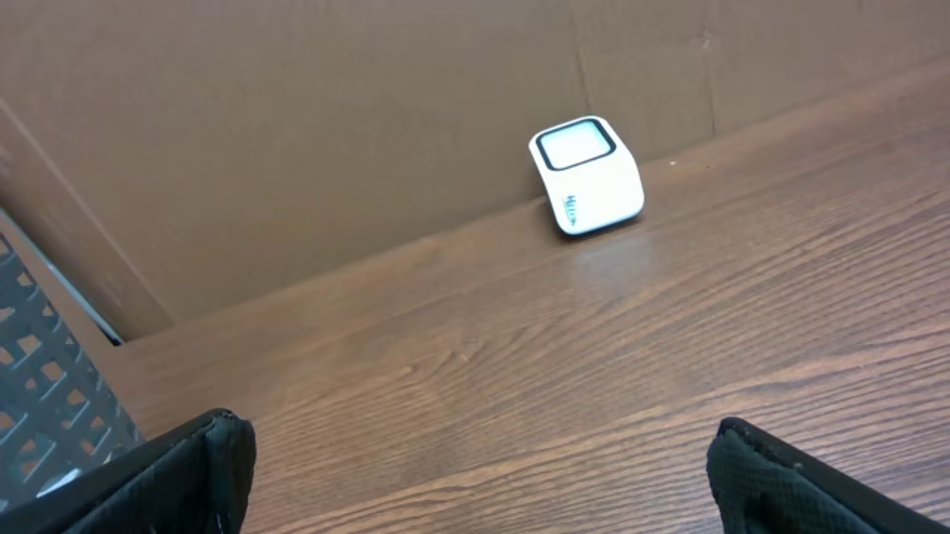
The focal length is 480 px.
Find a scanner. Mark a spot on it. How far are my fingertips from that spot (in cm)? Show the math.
Where the fingertips would meet: pixel (472, 439), depth ≈ 9.5 cm
Scanner: pixel (590, 177), depth ≈ 47.3 cm
Forward = object depth − fingertip depth = 47.3 − 9.5 = 37.8 cm
Right of the fingertips ≈ 11.1 cm
Down from the fingertips ≈ -12.3 cm
Straight-line distance = √(forward² + right² + down²) = √(37.8² + 11.1² + (-12.3)²) = 41.3 cm
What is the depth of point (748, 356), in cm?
30.5
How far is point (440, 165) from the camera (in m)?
0.614
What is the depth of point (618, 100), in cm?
58.2
